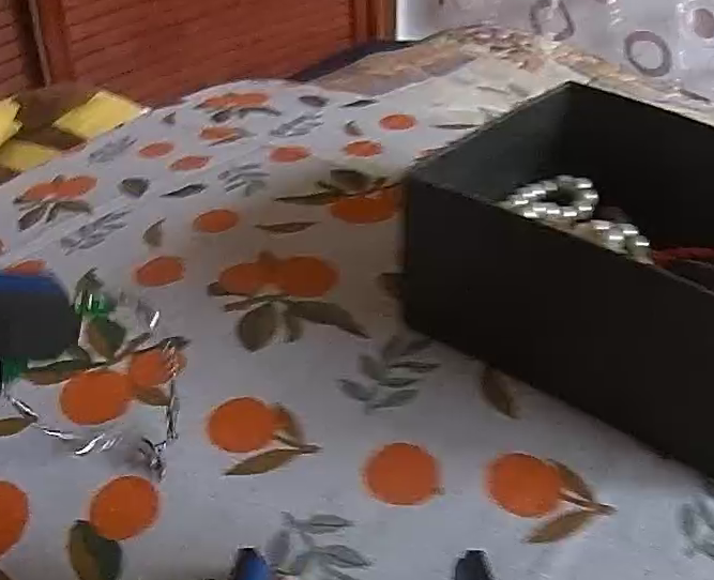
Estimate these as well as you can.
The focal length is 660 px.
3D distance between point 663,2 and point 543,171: 1.891 m
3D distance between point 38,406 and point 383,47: 1.233 m
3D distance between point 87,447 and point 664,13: 2.077 m
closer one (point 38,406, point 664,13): Point 38,406
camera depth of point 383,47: 1.296 m
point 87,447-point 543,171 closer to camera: Point 87,447
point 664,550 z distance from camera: 0.147 m
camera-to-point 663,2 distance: 1.729 m
